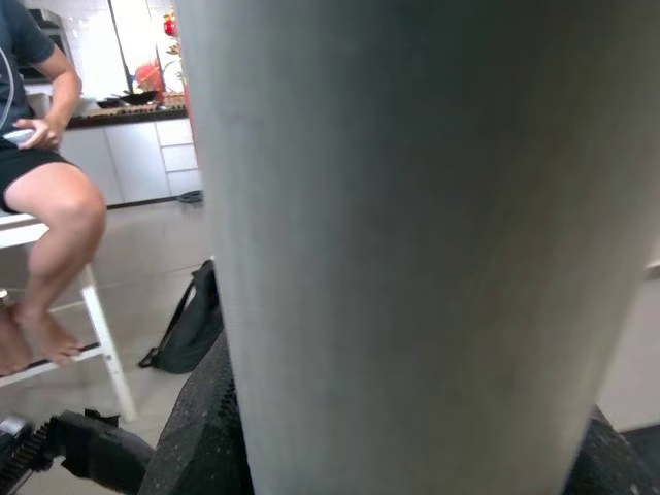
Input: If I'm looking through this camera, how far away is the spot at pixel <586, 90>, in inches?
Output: 2.1 inches.
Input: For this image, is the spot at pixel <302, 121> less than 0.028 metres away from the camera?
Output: No.
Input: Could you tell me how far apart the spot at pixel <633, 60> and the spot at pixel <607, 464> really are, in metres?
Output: 0.061 metres.
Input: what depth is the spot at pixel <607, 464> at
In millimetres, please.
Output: 72 millimetres.
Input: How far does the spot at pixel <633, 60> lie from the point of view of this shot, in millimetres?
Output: 52 millimetres.
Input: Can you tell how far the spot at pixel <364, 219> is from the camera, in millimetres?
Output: 57 millimetres.
